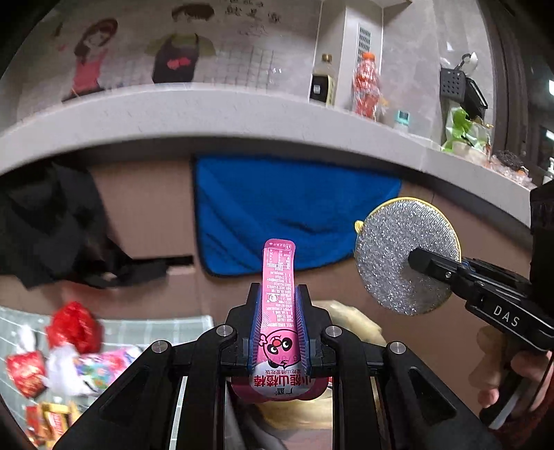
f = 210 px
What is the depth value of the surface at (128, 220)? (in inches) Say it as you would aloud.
Nine inches
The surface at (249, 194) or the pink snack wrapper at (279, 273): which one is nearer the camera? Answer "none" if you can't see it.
The pink snack wrapper at (279, 273)
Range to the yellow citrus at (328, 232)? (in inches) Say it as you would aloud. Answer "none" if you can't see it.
none
